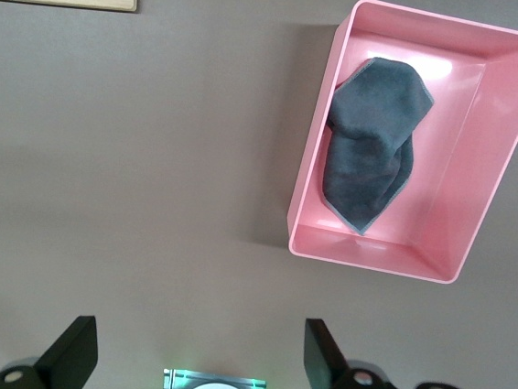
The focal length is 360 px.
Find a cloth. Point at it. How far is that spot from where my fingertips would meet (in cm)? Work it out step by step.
Where the fingertips would meet: pixel (204, 326), depth ≈ 16.4 cm
Cloth: pixel (378, 106), depth ≈ 49.7 cm
Forward = object depth − fingertip depth = 49.7 − 16.4 = 33.3 cm
Right of the fingertips ≈ 22.4 cm
Down from the fingertips ≈ -18.8 cm
Total distance = √(forward² + right² + down²) = √(33.3² + 22.4² + (-18.8)²) = 44.3 cm
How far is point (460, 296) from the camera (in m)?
0.61
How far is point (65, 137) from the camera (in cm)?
55.1
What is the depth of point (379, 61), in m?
0.50
